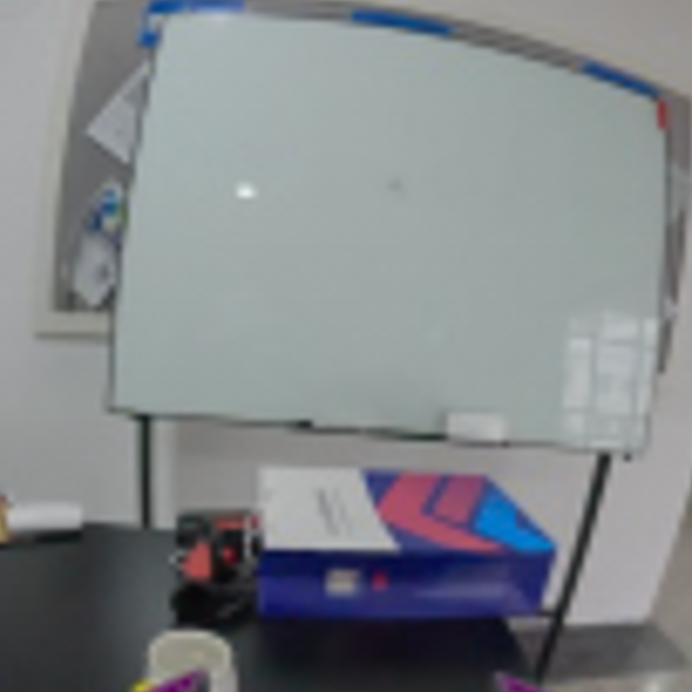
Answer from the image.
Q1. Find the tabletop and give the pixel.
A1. <71, 634>

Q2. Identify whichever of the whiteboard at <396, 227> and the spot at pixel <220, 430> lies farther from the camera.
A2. The spot at pixel <220, 430>

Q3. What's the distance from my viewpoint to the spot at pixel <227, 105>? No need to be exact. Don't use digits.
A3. One hundred sixteen centimetres

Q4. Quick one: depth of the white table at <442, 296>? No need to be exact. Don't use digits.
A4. White table not found

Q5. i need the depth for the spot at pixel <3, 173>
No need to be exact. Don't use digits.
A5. One hundred forty-five centimetres

